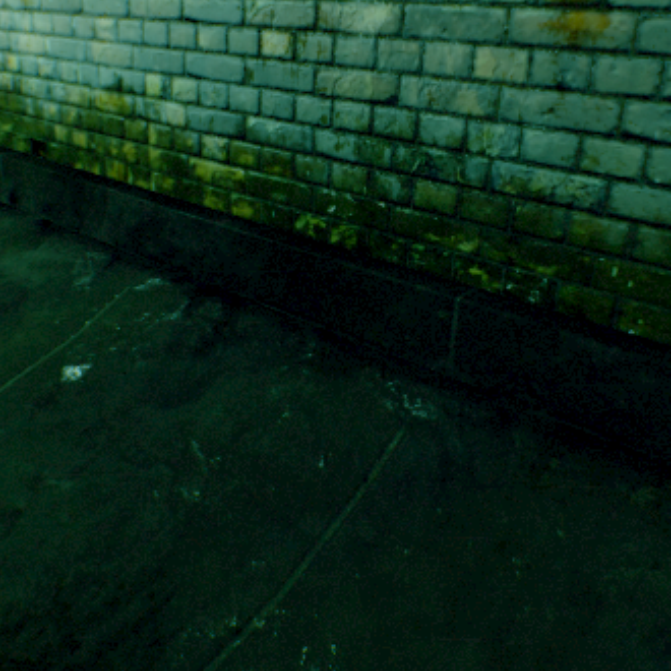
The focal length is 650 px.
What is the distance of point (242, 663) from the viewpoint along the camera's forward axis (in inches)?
53.9

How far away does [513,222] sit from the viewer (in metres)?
1.64

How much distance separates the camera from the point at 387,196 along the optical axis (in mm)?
1884

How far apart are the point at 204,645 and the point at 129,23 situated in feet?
6.95

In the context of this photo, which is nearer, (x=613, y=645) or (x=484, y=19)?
(x=613, y=645)

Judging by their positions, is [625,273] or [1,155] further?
[1,155]

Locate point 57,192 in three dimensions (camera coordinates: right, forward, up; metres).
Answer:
(-1.18, 2.91, 0.64)

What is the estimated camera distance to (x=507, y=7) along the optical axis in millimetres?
1462

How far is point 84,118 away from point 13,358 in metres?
1.11

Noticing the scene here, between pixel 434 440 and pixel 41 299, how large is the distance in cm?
166

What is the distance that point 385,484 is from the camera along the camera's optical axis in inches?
63.2

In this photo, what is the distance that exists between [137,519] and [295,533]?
0.41 metres

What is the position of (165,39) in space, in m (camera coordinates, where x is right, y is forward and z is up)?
(-0.60, 2.32, 1.07)

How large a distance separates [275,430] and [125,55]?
64.1 inches

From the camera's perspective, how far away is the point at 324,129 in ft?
6.44

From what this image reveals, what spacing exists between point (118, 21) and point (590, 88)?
1.87 m

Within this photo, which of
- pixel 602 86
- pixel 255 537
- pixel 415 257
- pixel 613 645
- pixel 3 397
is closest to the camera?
pixel 613 645

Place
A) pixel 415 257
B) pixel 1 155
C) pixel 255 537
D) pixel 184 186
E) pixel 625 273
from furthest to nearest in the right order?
pixel 1 155 → pixel 184 186 → pixel 415 257 → pixel 255 537 → pixel 625 273

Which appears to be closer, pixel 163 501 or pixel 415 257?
pixel 163 501

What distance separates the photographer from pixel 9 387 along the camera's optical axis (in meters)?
2.22

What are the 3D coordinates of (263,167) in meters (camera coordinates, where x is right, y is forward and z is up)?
(-0.24, 2.19, 0.58)

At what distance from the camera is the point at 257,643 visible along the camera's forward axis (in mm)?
1401

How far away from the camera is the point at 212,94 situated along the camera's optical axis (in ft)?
7.37
